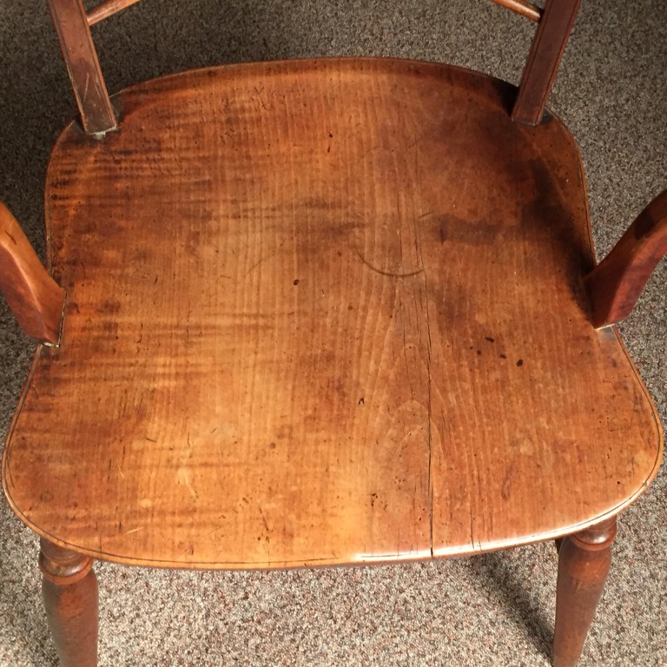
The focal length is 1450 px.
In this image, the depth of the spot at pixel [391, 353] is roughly 111.1 centimetres.
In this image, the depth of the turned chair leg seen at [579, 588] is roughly 118.6 centimetres.
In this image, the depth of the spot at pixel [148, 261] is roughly 115.5 centimetres.
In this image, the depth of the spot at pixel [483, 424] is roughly 107.9 centimetres.
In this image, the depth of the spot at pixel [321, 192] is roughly 119.1 centimetres.
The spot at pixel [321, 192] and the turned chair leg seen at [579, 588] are 38.6 centimetres apart.
